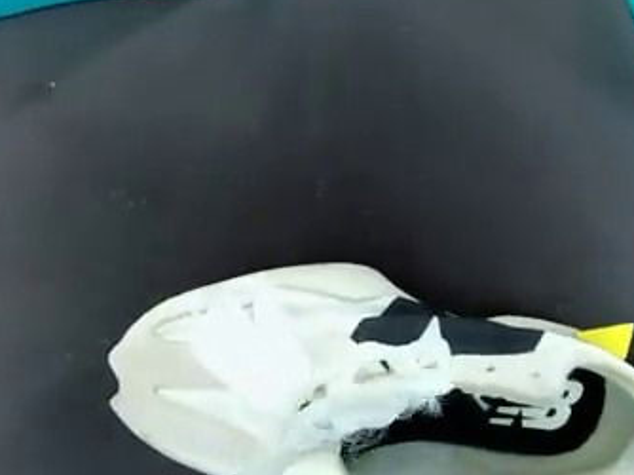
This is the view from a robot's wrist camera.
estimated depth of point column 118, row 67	242 mm.
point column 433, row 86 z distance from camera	248 mm.
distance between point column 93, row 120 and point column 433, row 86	223 mm.
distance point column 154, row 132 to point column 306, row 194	103 mm.
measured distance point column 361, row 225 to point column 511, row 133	129 mm.
